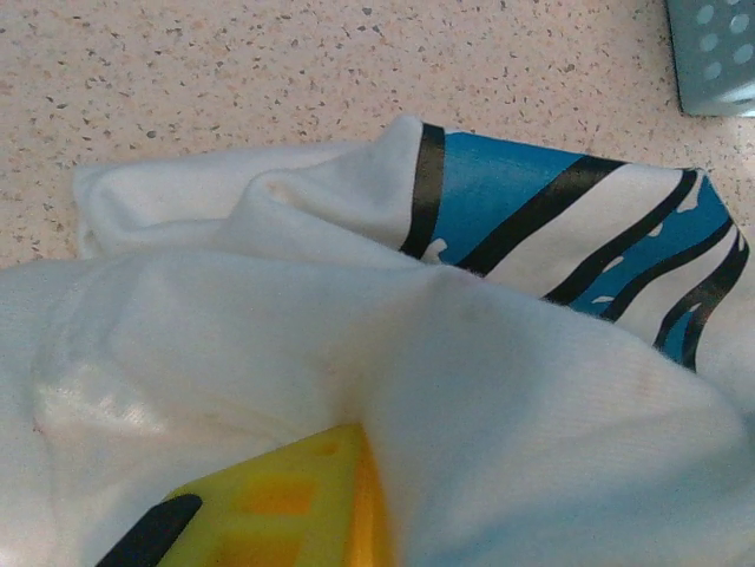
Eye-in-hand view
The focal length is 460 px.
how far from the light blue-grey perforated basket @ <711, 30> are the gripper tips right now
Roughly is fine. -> 0.27 metres.
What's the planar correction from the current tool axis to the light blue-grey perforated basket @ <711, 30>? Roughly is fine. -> 0.16 metres to the right, then 0.08 metres up.
